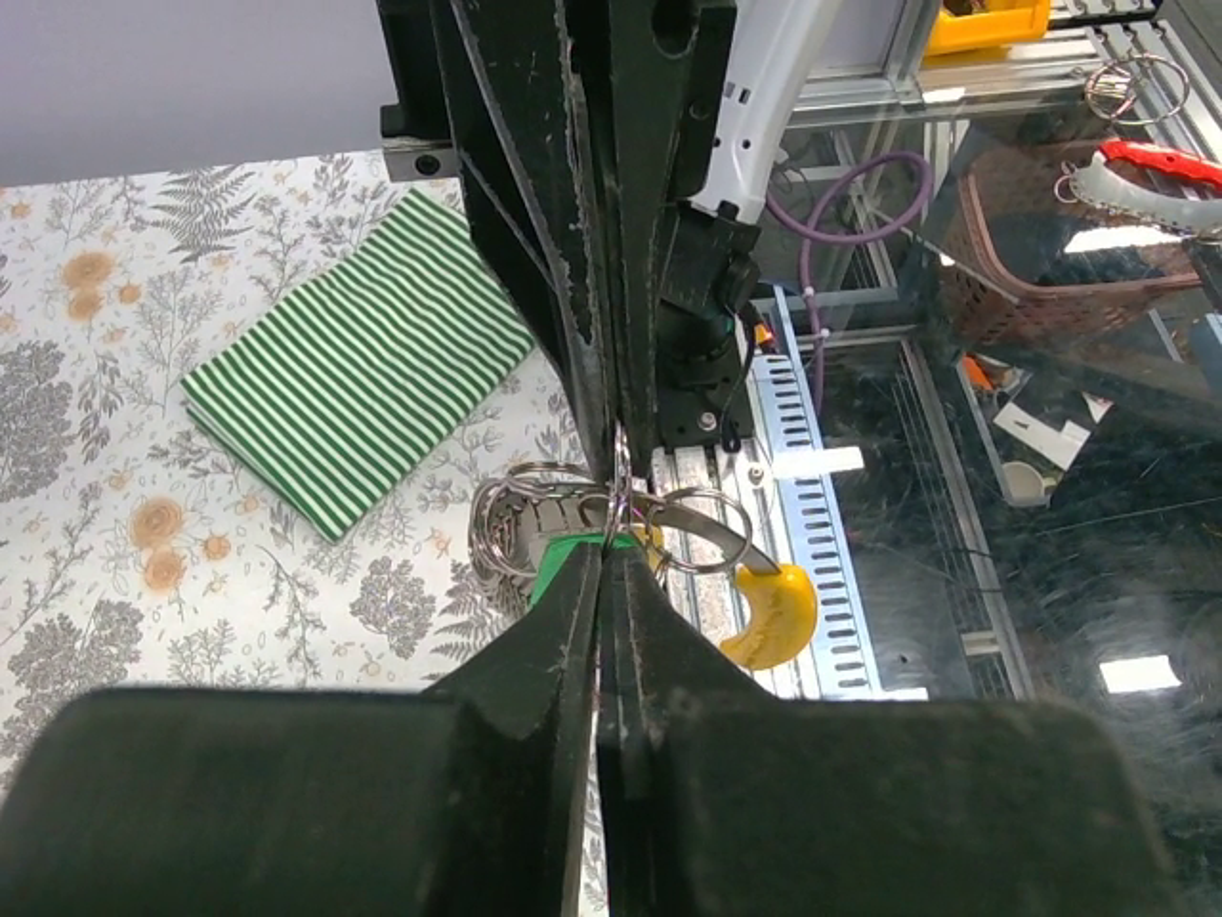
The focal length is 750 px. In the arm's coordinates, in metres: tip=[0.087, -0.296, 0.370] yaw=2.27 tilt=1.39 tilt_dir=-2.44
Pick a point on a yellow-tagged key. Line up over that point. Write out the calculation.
Yellow-tagged key: at (783, 600)
Spot straight below the gripper: (622, 783)
Offset right in the image ≈ 0.045 m
Offset up in the image ≈ 0.005 m
Image right, in the arm's axes = (cos(yaw), sin(yaw)) = (cos(2.27), sin(2.27)) = (-0.644, 0.765)
Image up, in the arm's axes = (-sin(yaw), cos(yaw)) = (-0.765, -0.644)
Move = offset right · image right + offset up · image up = 0.045 · (-0.644, 0.765) + 0.005 · (-0.765, -0.644) = (-0.033, 0.031) m
New position = tip + move = (0.087, -0.296) + (-0.033, 0.031) = (0.054, -0.265) m
Length of the move = √((-0.033)² + 0.031²) = 0.045 m
Lined up already (within 0.02 m)? 0.045 ≥ 0.02, so no
